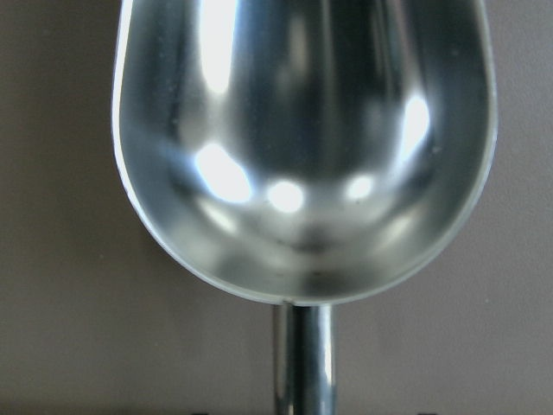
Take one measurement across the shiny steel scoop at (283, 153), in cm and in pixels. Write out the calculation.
Physical size: about 11.7 cm
Edges: (116, 153), (492, 153)
Size in the image = 492 - 116 = 376 px
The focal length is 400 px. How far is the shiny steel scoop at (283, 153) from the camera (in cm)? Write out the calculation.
Distance = focal length * physical size / size in the image = 400 * 11.7 / 376 = 12.4 cm
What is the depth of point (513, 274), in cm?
15.8
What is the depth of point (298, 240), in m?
0.127
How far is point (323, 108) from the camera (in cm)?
13.0
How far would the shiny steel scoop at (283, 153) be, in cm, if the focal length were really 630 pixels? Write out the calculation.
Distance = focal length * physical size / size in the image = 630 * 11.7 / 376 = 19.6 cm
